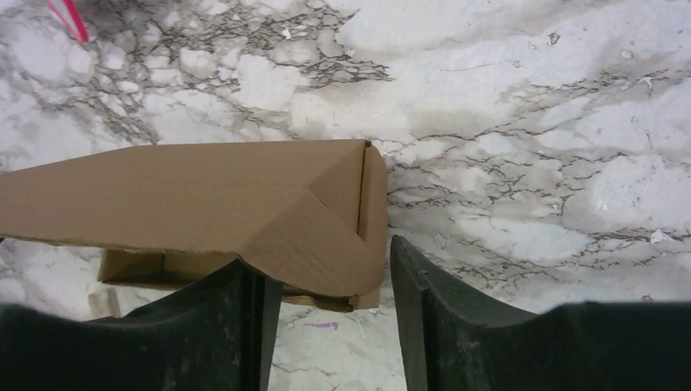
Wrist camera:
<question>distance from camera to pixel column 416, row 65 in centimetres?</question>
<answer>24.5 cm.</answer>
<question>distance from camera to pixel column 35, row 36 in centimetres?</question>
<answer>35.6 cm.</answer>
<question>Which is at a greater distance from the camera, pixel column 69, row 51 or pixel column 457, row 102?</question>
<answer>Pixel column 69, row 51.</answer>
<question>Quick one: depth of pixel column 649, row 163 in centimetres?</question>
<answer>20.5 cm.</answer>
